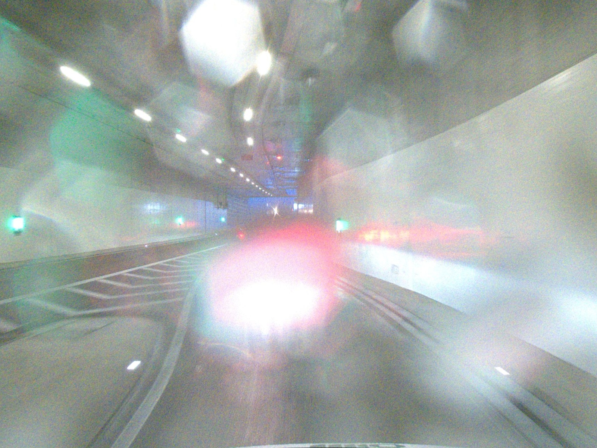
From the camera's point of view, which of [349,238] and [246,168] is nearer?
[349,238]

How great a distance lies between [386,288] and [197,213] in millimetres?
41004

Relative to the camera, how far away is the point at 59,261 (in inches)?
869

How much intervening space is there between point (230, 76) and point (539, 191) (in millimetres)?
10406

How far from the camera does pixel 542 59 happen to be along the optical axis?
707 cm

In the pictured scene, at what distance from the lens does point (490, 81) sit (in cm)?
873

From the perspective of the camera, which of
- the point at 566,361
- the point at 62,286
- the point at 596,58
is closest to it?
the point at 596,58

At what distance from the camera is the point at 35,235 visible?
22277mm

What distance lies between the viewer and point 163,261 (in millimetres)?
22755

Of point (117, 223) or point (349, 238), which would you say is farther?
point (117, 223)

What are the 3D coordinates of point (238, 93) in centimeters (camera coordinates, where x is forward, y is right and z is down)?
(1727, -172, -354)

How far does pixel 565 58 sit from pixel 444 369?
138 inches

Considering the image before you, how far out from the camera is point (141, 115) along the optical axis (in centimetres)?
2128

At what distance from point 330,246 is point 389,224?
808 cm

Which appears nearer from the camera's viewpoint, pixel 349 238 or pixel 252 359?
pixel 252 359

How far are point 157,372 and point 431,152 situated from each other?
7246 millimetres

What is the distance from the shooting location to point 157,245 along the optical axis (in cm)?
3680

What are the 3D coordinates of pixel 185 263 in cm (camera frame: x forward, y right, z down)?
(2205, -410, 137)

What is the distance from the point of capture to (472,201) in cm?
945

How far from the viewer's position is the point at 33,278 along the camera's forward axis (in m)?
16.2

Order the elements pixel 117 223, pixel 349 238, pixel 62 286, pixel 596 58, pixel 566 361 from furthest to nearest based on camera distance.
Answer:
pixel 117 223 > pixel 349 238 > pixel 62 286 > pixel 566 361 > pixel 596 58

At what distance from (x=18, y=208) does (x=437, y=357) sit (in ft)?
58.9

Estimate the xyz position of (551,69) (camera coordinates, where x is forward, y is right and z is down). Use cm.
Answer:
(676, 289, -168)
